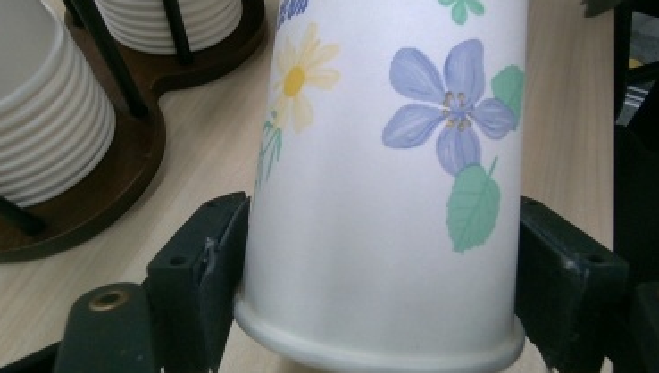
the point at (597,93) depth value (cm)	23
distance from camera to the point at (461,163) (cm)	6
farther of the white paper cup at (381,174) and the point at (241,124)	point at (241,124)
